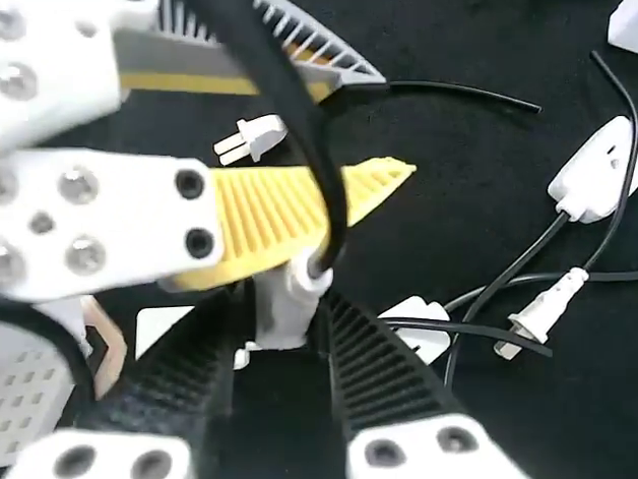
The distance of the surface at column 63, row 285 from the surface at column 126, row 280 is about 9mm.
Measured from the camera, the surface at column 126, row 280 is 71mm away.
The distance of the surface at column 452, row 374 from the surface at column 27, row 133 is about 208mm.
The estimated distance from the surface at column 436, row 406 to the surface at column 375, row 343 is 21mm.
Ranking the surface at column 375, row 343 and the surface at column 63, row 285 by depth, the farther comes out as the surface at column 375, row 343.
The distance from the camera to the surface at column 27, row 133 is 63mm.
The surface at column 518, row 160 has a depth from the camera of 255mm.
